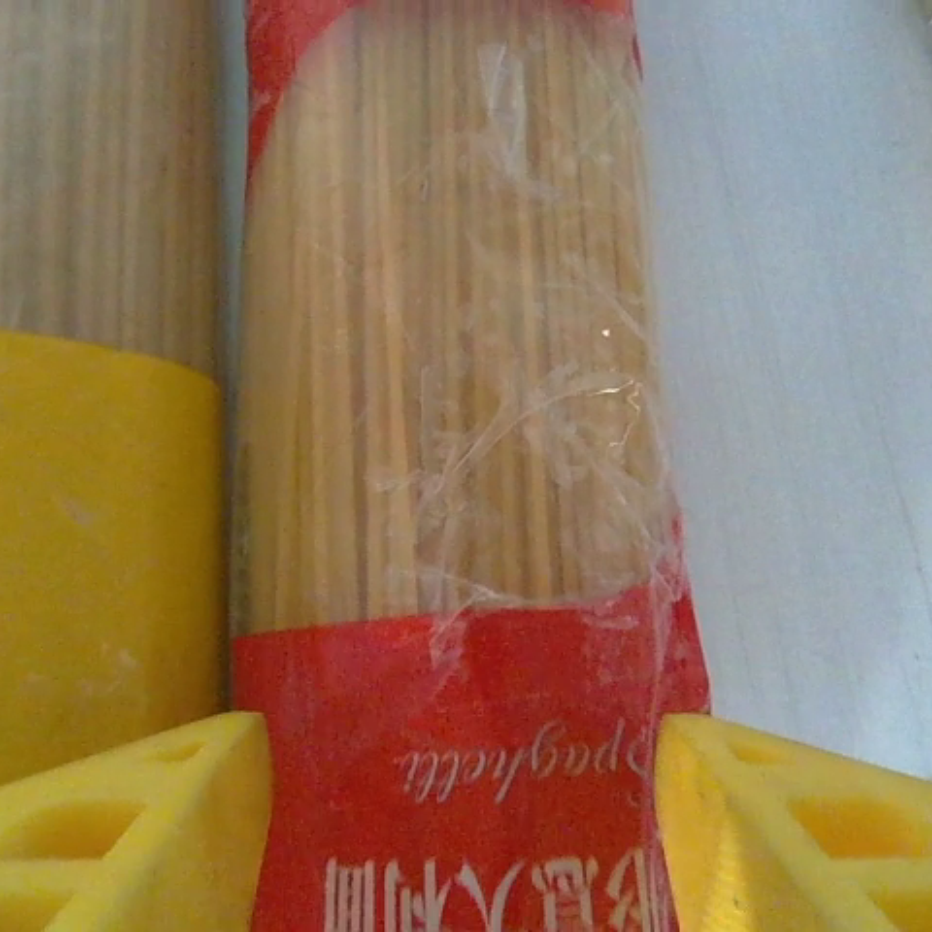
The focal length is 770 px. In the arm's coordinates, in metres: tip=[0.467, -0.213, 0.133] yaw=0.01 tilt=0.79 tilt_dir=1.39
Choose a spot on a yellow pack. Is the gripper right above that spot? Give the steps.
Yellow pack: pixel (24, 505)
Spot straight below the gripper: (456, 755)
Gap right in the image: about -0.060 m
Gap up in the image: about 0.033 m
Image right, in the arm's axes = (cos(yaw), sin(yaw)) = (cos(0.01), sin(0.01)) = (1.000, 0.010)
Image up, in the arm's axes = (-sin(yaw), cos(yaw)) = (-0.010, 1.000)
Move = gap right * image right + gap up * image up = -0.060 * (1.000, 0.010) + 0.033 * (-0.010, 1.000) = (-0.060, 0.032) m
New position = tip + move = (0.467, -0.213) + (-0.060, 0.032) = (0.407, -0.181) m
Length of the move = sqrt((-0.060)^2 + 0.032^2) = 0.068 m
Lined up (within 0.02 m)? 0.068 >= 0.02, so no
